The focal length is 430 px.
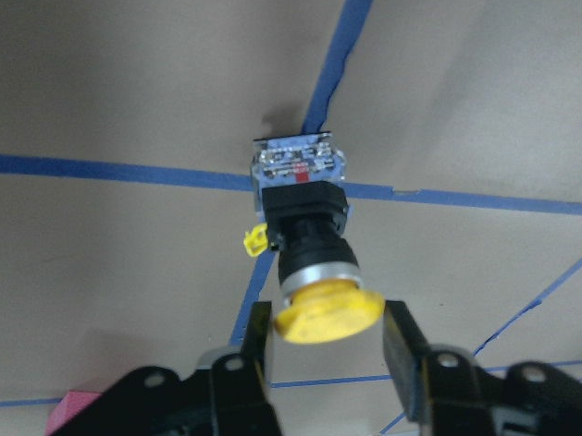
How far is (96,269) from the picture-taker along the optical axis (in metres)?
0.241

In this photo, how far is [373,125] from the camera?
19.7 cm

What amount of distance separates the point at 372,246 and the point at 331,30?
14.4cm

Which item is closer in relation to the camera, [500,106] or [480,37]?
[480,37]

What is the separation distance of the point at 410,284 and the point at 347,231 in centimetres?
8.9

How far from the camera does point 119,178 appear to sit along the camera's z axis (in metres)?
0.197

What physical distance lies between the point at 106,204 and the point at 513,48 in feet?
0.638

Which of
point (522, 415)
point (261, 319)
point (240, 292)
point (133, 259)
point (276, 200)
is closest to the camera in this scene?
point (522, 415)

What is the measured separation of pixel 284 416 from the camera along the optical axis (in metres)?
0.479

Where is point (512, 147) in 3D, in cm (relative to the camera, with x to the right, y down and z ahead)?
(11.5, -3.7, 22.3)

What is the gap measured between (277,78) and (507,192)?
0.160 metres

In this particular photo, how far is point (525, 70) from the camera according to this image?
0.188 meters

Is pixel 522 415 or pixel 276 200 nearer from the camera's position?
pixel 522 415

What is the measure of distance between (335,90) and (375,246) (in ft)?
0.391

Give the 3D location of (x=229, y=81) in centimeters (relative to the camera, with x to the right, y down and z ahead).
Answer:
(-2.4, -5.4, 17.0)

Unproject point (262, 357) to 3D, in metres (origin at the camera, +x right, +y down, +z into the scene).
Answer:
(-0.008, 0.038, 0.118)

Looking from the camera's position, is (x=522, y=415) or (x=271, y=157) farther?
(x=271, y=157)

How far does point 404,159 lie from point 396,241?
6.8 centimetres

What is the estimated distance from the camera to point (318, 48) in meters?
0.165

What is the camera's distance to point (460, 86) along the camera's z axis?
189 millimetres

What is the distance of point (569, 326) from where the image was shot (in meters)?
0.428

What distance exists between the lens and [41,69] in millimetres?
155

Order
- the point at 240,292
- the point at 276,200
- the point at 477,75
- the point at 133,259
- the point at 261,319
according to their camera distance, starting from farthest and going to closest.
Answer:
the point at 240,292, the point at 133,259, the point at 477,75, the point at 276,200, the point at 261,319
